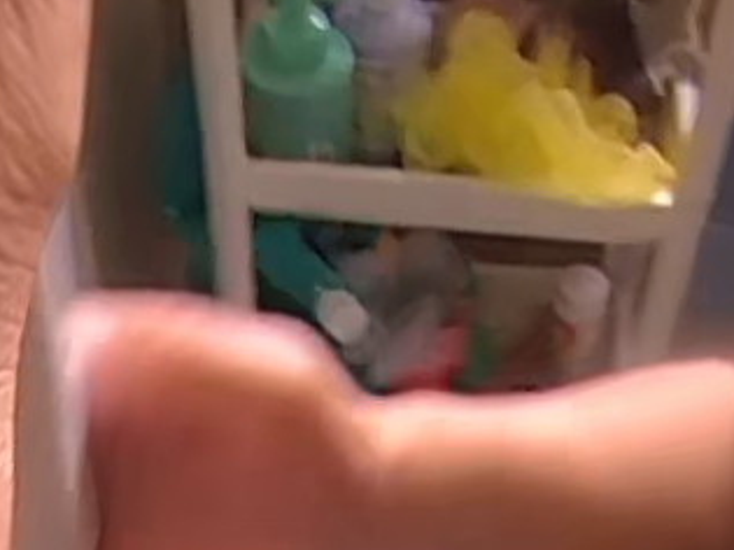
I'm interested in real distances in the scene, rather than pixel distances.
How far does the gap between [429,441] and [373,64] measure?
60.4 cm

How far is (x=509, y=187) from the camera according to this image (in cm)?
92.6

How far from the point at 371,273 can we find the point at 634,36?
277mm

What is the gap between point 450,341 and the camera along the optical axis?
3.613 ft

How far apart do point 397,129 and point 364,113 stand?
0.083 feet

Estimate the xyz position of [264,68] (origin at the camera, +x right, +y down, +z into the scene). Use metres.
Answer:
(-0.066, -0.134, 0.873)

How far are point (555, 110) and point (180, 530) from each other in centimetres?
65.0

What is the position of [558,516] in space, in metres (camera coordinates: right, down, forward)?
(0.052, 0.065, 0.354)

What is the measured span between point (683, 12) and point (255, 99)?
34.2 centimetres

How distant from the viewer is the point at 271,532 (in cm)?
30.3

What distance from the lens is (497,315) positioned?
3.793ft

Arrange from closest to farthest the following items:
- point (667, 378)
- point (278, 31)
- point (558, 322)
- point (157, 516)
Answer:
1. point (157, 516)
2. point (667, 378)
3. point (278, 31)
4. point (558, 322)

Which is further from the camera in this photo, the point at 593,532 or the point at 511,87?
the point at 511,87

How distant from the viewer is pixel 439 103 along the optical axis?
35.01 inches

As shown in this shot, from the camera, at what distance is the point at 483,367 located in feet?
3.639

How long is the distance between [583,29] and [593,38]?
0.012 meters

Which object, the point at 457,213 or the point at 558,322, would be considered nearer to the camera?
the point at 457,213

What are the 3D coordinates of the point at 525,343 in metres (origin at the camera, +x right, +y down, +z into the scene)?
(0.134, 0.058, 1.111)

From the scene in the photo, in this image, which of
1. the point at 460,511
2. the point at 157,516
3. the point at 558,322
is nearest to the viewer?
the point at 157,516

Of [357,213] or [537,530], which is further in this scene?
[357,213]

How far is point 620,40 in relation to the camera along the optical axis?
96.7cm

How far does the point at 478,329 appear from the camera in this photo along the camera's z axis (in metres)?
1.105

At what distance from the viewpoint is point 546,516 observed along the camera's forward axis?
351 mm
